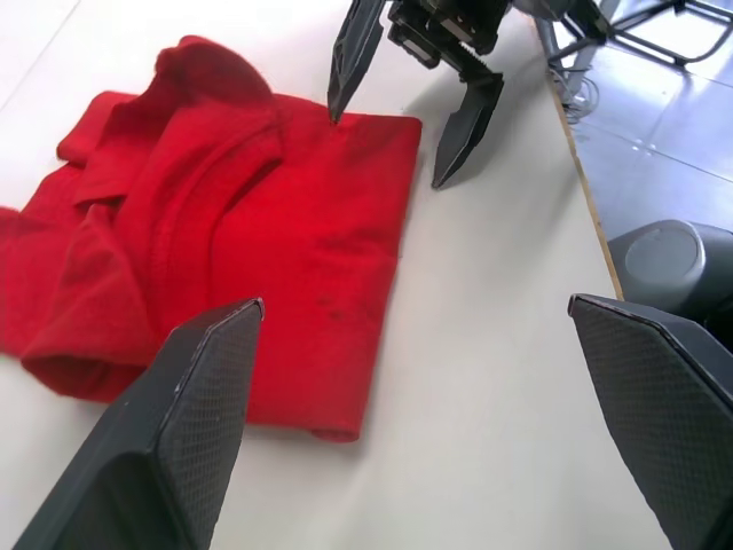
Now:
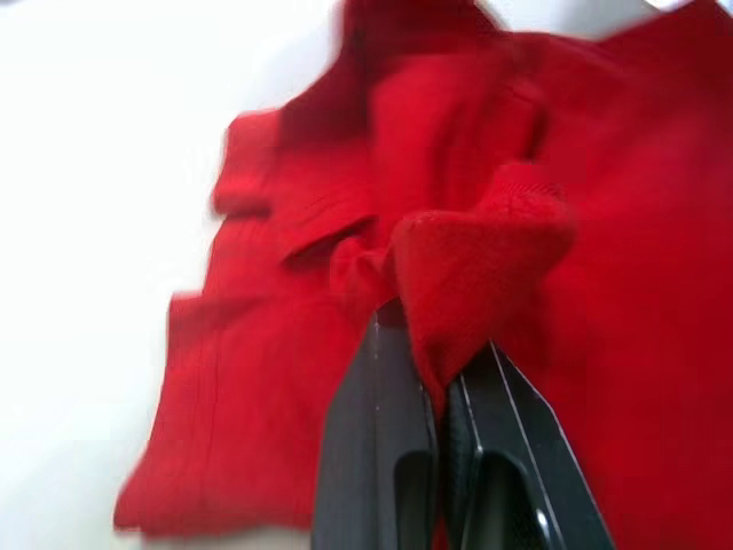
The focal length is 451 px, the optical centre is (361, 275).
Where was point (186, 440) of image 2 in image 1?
[183, 261]
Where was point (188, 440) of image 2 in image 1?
[184, 261]
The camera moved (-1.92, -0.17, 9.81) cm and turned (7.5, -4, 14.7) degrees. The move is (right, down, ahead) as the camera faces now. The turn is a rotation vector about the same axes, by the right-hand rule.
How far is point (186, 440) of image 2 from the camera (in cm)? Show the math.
In image 1: (183, 261)
Lens distortion: small
With the camera's turn undone = (183, 261) rotated by (-7.5, 4, -14.7) degrees = (226, 360)
Parallax in y = 360 - 440 = -80 px
Pixels from centre = 360 - 275 = 85 px
Depth = (focal length × move down - pixels from centre × move ahead) / parallax = (451 × (-0.17) - 85 × 9.81) / (-80) = (-76.67 - 833.85) / (-80) = -910.52 / (-80) = 11.4 cm
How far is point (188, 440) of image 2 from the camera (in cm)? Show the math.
In image 1: (184, 261)
Lens distortion: small
With the camera's turn undone = (184, 261) rotated by (-7.5, 4, -14.7) degrees = (227, 360)
Parallax in y = 360 - 440 = -80 px
Pixels from centre = 360 - 275 = 85 px
Depth = (focal length × move down - pixels from centre × move ahead) / parallax = (451 × (-0.17) - 85 × 9.81) / (-80) = (-76.67 - 833.85) / (-80) = -910.52 / (-80) = 11.4 cm
